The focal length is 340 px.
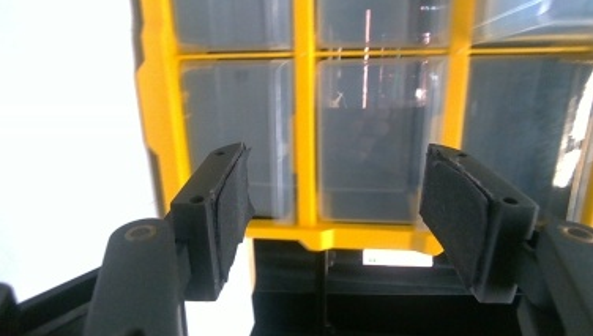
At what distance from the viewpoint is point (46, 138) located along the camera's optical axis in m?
0.17

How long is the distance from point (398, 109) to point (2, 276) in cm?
22.1

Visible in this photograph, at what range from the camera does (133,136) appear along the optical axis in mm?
234

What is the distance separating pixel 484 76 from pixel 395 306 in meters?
1.22

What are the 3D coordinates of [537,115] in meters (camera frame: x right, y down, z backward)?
(0.151, -0.033, -0.208)

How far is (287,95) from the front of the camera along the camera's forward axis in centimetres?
22.1

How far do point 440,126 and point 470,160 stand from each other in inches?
5.37

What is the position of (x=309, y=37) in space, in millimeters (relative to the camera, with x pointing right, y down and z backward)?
(8, -82, -211)

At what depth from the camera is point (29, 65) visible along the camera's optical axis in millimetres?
158

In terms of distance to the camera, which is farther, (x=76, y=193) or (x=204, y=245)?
(x=76, y=193)

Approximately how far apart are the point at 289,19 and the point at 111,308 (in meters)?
0.20

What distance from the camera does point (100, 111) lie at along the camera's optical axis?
20.3 centimetres

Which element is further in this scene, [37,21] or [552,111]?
[552,111]

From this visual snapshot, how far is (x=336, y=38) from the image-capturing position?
0.707 ft

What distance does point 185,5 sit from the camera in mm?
225

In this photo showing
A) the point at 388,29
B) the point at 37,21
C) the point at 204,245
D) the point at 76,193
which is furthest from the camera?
the point at 388,29

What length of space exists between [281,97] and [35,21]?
12.8 centimetres

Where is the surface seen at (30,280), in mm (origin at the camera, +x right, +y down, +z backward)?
(-123, 52, -164)

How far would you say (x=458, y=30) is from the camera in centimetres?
19.9

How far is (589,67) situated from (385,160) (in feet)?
0.43

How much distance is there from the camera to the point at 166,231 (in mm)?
71

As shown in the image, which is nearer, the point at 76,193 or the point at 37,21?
the point at 37,21

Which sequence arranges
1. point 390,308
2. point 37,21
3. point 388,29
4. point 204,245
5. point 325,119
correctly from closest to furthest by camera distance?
1. point 204,245
2. point 37,21
3. point 388,29
4. point 325,119
5. point 390,308
